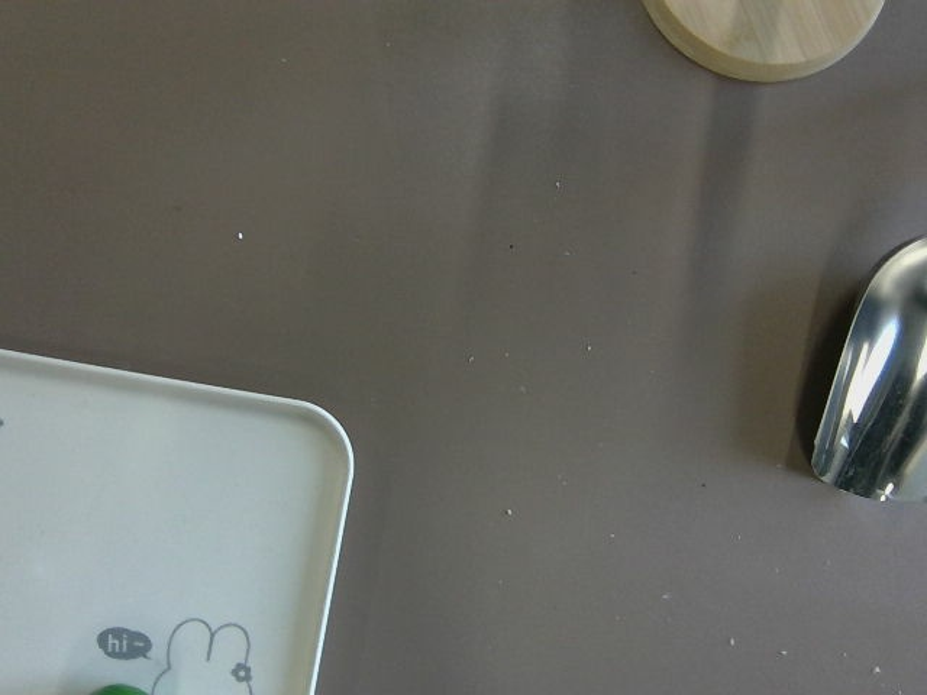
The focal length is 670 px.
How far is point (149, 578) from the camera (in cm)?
35.4
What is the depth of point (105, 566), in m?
0.353
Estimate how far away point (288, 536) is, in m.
0.357
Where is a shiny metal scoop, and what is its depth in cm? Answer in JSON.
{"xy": [871, 442], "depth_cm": 35.3}
